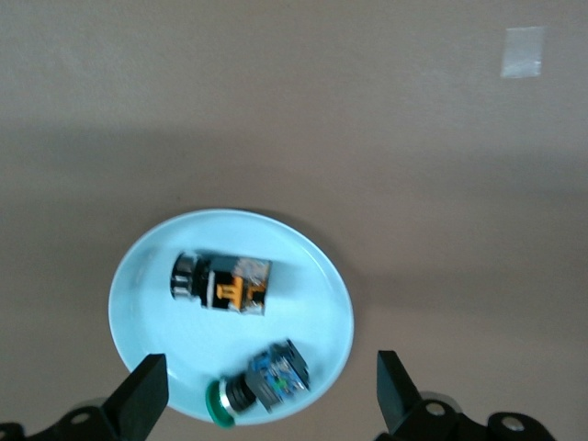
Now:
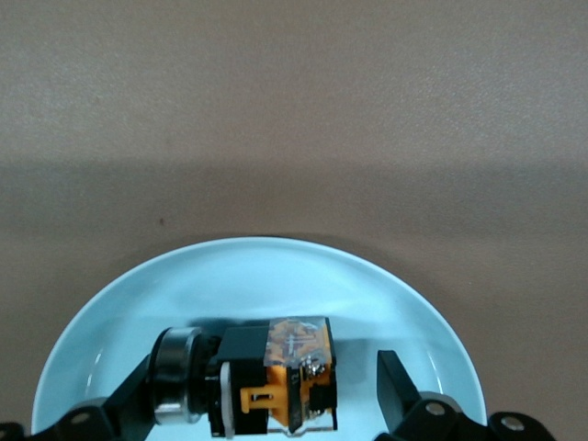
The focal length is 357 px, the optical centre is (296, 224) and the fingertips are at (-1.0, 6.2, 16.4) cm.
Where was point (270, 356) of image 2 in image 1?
[236, 273]
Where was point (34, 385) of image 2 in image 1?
[110, 280]
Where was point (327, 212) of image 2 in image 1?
[276, 198]
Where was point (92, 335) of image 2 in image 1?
[142, 255]
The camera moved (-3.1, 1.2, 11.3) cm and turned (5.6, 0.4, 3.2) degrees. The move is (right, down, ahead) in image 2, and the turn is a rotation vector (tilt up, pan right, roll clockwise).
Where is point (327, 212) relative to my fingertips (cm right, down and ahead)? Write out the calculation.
Same point in image 1: (276, 198)
Lens distortion: small
Corrected for the turn = (276, 198) rotated by (-5.6, -0.4, -3.2) degrees = (273, 234)
Disparity in x = 273 - 327 = -54 px
Pixels from centre = 273 - 296 = -23 px
Depth = (focal length * move right - pixels from centre * move ahead) / disparity = (357 * (-3.1) - (-23) * 11.3) / (-54) = (-1106.7 - (-259.9)) / (-54) = -846.8 / (-54) = 15.7 cm
Right of the camera = (x - centre x) * depth / focal length = (327 - 296) * 15.7 / 357 = 1.4 cm
Down from the camera = (y - centre y) * depth / focal length = (212 - 224) * 15.7 / 357 = -0.5 cm
Offset = (right, down, depth) - fingertips = (1.4, -0.5, 15.7) - (-1.0, 6.2, 16.4) = (2.4, -6.7, -0.7) cm
Between the fingers? no
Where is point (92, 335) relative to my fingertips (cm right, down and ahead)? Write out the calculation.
Same point in image 1: (142, 255)
Lens distortion: small
Corrected for the turn = (142, 255) rotated by (-5.6, -0.4, -3.2) degrees = (140, 300)
Disparity in x = 140 - 92 = 48 px
Pixels from centre = 140 - 296 = -156 px
Depth = (focal length * move right - pixels from centre * move ahead) / disparity = (357 * (-3.1) - (-156) * 11.3) / 48 = (-1106.7 - (-1762.8)) / 48 = 656.1 / 48 = 13.7 cm
Right of the camera = (x - centre x) * depth / focal length = (92 - 296) * 13.7 / 357 = -7.8 cm
Down from the camera = (y - centre y) * depth / focal length = (335 - 224) * 13.7 / 357 = 4.3 cm
Offset = (right, down, depth) - fingertips = (-7.8, 4.3, 13.7) - (-1.0, 6.2, 16.4) = (-6.8, -1.9, -2.7) cm
Between the fingers? no
